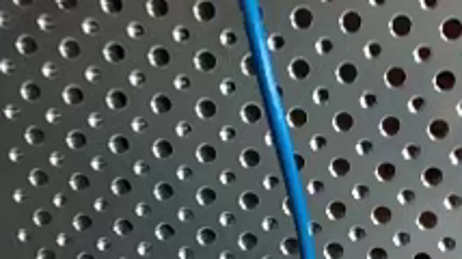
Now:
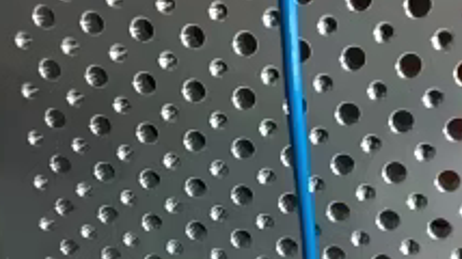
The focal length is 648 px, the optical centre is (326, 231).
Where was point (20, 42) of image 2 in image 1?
[18, 196]
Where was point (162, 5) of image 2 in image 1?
[138, 167]
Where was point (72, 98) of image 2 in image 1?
[61, 239]
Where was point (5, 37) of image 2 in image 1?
[5, 193]
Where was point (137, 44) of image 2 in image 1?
[117, 197]
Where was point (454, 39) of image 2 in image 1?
[369, 191]
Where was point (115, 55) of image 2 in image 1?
[98, 205]
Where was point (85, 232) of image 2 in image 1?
out of view
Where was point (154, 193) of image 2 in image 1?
out of view
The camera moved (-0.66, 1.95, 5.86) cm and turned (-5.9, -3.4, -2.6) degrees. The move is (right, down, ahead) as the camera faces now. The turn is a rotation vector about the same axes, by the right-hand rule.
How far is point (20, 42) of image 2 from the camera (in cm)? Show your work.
Same point in image 1: (18, 196)
Lens distortion: small
Corrected for the turn = (18, 196) rotated by (5.9, 3.4, 2.6) degrees = (64, 117)
Parallax in y = 117 - 42 = 75 px
Pixels from centre = 117 - 231 = -114 px
Depth = (focal length * move down - pixels from centre * move ahead) / parallax = (648 * 1.95 - (-114) * 5.86) / 75 = (1263.6 - (-668.04)) / 75 = 1931.64 / 75 = 25.8 cm
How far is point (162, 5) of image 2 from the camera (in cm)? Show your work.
Same point in image 1: (138, 167)
Lens distortion: small
Corrected for the turn = (138, 167) rotated by (5.9, 3.4, 2.6) degrees = (181, 93)
Parallax in y = 93 - 5 = 88 px
Pixels from centre = 93 - 231 = -138 px
Depth = (focal length * move down - pixels from centre * move ahead) / parallax = (648 * 1.95 - (-138) * 5.86) / 88 = (1263.6 - (-808.68)) / 88 = 2072.28 / 88 = 23.5 cm
